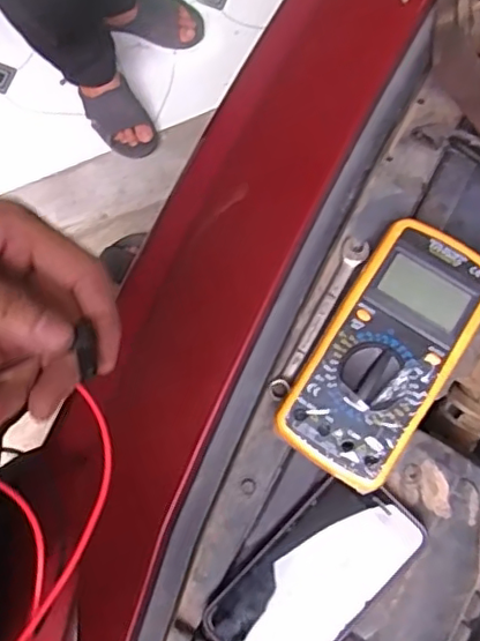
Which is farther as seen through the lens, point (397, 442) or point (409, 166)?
point (409, 166)

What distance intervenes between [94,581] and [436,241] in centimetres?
34.7

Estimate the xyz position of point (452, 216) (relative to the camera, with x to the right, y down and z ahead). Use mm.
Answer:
(171, -84, 530)

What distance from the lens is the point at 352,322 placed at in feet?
1.58

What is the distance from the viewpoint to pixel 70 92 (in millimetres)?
1370

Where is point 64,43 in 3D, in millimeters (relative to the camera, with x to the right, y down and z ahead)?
(-308, -486, 1122)

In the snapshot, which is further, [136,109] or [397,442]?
[136,109]

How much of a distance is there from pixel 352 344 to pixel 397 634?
0.21 m

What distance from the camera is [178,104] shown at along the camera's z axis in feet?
4.59

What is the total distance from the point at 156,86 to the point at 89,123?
0.568ft

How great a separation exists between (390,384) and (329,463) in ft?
0.23

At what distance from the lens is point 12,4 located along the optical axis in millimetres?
998

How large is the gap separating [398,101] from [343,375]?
21.3 cm

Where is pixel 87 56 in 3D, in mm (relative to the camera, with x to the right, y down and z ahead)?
(-282, -489, 1185)

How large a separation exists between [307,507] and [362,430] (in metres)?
0.07

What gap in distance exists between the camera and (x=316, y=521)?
491 mm

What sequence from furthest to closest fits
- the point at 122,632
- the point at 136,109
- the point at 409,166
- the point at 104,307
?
the point at 136,109 > the point at 409,166 > the point at 122,632 > the point at 104,307

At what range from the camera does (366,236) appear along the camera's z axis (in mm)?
524

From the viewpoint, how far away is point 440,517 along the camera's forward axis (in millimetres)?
501

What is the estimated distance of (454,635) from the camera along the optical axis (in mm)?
503

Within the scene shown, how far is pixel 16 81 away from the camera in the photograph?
138.3 cm

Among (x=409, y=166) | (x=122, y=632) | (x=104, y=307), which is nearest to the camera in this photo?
(x=104, y=307)
